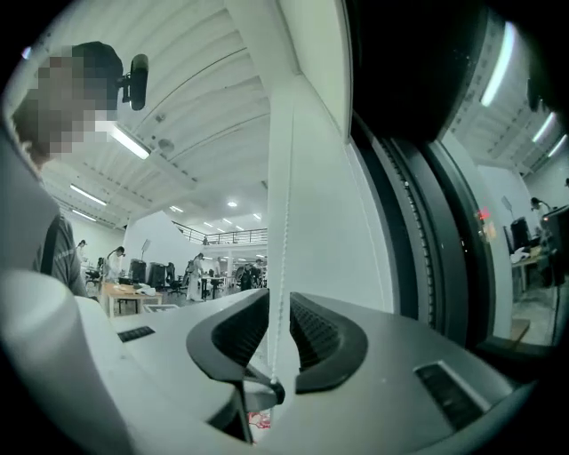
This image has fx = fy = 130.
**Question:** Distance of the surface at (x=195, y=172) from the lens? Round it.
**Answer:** 190 centimetres

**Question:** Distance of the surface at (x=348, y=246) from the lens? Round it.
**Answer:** 23 centimetres

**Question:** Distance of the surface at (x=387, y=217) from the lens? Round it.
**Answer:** 21 centimetres

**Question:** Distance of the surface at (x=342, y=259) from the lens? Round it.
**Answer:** 23 centimetres

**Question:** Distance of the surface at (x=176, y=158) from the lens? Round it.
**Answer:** 155 centimetres

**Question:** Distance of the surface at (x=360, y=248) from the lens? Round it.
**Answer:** 23 centimetres

